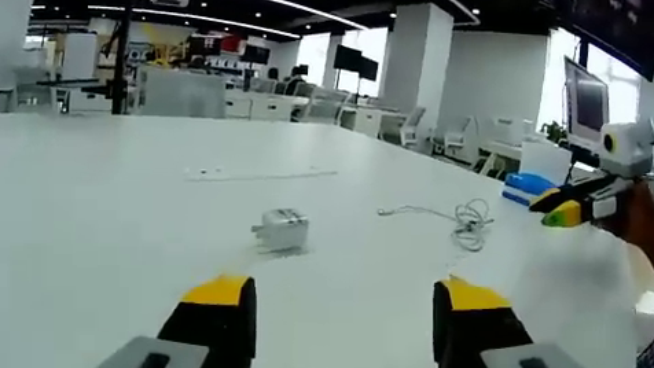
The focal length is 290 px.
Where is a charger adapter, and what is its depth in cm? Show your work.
Position in the image: (282, 231)
Endpoints: (253, 233), (308, 227)
Size in the image = √((308 - 253)² + (233 - 227)²) = 55 px
Physical size ≈ 5.6 cm
Distance from the camera = focal length × physical size / size in the image = 290 × 5.6 / 55 = 29.5 cm
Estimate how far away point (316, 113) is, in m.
2.920
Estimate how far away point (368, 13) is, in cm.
512.8
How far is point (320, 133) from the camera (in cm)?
106.9
